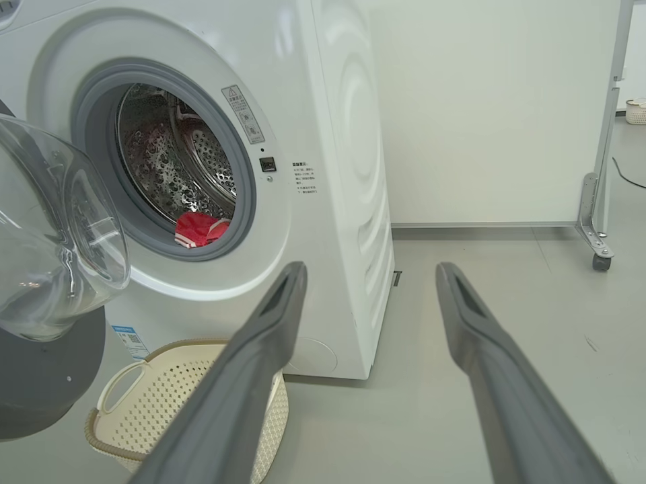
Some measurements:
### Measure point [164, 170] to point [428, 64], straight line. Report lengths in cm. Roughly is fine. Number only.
69

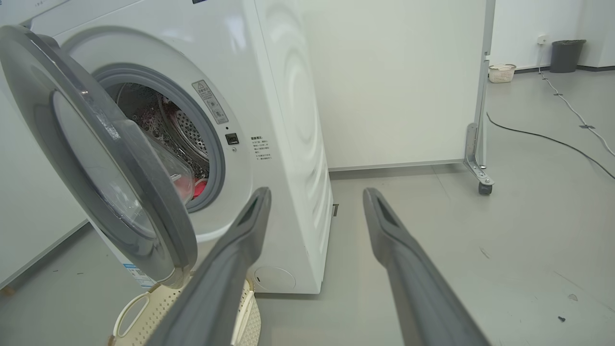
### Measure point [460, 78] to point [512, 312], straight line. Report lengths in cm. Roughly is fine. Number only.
73

